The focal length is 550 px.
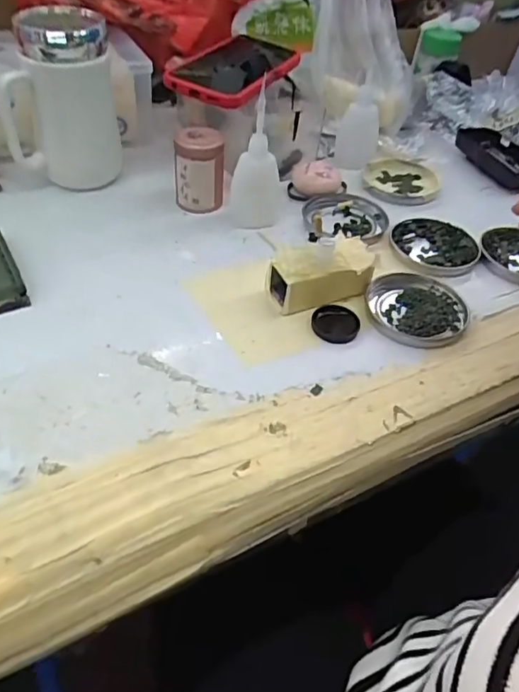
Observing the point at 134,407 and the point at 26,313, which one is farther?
the point at 26,313

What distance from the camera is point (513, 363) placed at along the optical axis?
402 millimetres

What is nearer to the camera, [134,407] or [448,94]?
[134,407]

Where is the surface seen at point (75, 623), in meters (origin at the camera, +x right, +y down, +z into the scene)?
(-0.090, 0.136, 0.273)

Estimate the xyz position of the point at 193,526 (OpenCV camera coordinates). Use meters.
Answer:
(-0.035, 0.097, 0.296)

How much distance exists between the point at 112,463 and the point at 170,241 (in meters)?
0.236

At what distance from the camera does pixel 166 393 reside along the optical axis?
362 mm

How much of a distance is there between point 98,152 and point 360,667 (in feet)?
1.550

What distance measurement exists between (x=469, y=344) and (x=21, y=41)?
43.0 cm

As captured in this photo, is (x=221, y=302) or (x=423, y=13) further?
(x=423, y=13)

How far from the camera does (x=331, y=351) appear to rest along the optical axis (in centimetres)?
40.1

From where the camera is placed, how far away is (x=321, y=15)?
2.016 ft

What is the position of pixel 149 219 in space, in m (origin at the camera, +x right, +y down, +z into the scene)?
(-0.101, -0.116, 0.507)

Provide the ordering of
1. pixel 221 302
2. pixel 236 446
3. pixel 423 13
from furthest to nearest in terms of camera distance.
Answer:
pixel 423 13 → pixel 221 302 → pixel 236 446

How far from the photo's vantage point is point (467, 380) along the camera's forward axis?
39.0cm

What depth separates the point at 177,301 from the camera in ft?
1.399

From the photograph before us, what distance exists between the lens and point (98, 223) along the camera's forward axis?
0.495m

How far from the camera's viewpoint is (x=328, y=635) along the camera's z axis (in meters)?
0.421

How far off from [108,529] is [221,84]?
1.961 feet

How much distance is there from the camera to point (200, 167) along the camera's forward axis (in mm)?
489

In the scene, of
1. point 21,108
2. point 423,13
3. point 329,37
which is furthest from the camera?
point 423,13

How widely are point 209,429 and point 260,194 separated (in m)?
0.252

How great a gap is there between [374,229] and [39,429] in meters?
0.341
